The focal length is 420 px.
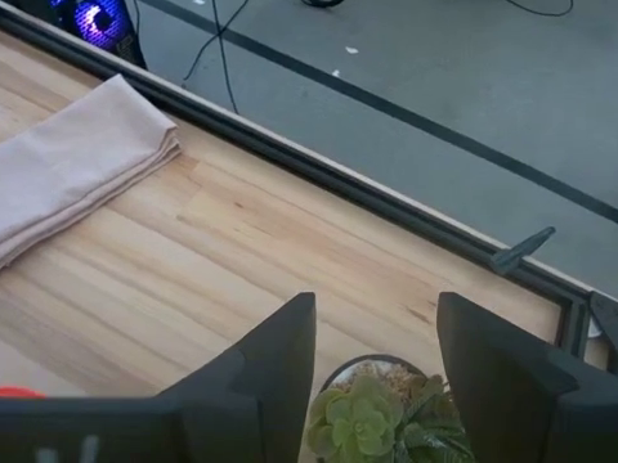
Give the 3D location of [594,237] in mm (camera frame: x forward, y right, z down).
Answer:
(1487, 1084, 22)

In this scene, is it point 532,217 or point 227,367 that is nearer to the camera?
point 227,367

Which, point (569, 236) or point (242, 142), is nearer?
point (242, 142)

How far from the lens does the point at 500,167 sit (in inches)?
63.13

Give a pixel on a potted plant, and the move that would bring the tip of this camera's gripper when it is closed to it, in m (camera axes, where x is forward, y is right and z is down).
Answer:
(379, 418), offset (0.170, 0.028, 0.108)

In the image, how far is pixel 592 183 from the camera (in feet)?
5.291

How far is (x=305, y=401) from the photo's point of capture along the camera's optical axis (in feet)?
0.298

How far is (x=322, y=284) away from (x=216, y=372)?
0.343m

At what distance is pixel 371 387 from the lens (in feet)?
0.959

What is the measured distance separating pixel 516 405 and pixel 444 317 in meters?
0.034

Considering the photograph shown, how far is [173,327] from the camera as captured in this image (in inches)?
14.81

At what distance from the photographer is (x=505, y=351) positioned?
6.9 cm

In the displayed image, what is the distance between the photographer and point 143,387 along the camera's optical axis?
351 mm

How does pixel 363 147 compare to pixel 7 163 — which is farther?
pixel 363 147

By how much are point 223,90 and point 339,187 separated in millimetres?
1382

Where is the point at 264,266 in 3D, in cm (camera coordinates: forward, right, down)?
(41.0, -4.2, 3.4)

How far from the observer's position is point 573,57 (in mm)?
1991

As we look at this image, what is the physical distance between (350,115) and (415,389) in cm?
149.2
